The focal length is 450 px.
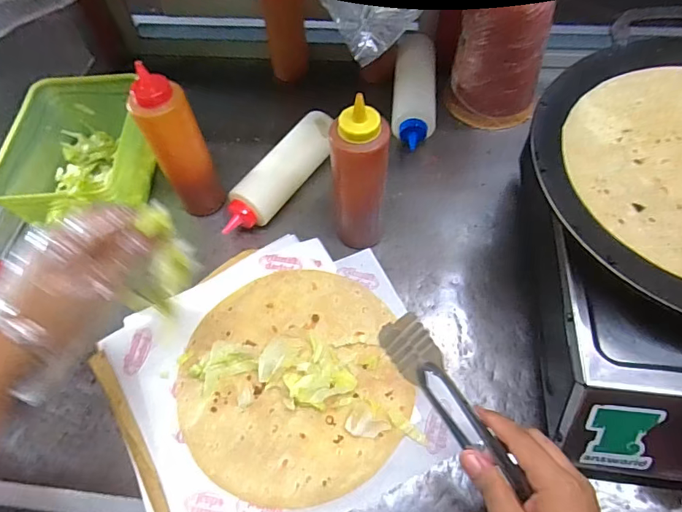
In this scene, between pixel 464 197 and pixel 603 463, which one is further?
pixel 464 197

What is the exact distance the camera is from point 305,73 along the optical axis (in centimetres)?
75.2

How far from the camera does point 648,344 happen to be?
37.2 centimetres

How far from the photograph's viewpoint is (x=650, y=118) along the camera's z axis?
0.448m

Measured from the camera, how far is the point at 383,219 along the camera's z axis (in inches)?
23.07

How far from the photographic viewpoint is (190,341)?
1.655ft

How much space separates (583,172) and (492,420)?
0.239m

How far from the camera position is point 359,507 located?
16.50 inches

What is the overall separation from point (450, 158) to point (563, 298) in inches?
11.69

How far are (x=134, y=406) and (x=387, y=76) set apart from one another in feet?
1.873

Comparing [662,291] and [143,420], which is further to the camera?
[143,420]

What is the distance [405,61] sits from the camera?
66.9 centimetres

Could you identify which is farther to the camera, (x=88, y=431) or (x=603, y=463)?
(x=88, y=431)

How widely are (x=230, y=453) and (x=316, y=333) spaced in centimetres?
14.7

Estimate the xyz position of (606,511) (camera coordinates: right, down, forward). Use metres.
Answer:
(0.245, 0.235, 0.413)

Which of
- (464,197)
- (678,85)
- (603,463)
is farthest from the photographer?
(464,197)

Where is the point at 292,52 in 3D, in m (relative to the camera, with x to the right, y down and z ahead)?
(-0.078, -0.327, 0.719)

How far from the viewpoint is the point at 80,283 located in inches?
11.92

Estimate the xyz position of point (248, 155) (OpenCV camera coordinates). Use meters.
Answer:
(-0.144, -0.157, 0.696)

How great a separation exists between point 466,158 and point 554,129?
0.208 m

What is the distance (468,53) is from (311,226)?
315 millimetres

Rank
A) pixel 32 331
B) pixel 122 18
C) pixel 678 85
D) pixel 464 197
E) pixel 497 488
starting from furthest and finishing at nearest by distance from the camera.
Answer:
pixel 122 18
pixel 464 197
pixel 678 85
pixel 497 488
pixel 32 331

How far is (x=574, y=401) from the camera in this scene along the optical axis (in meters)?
0.373
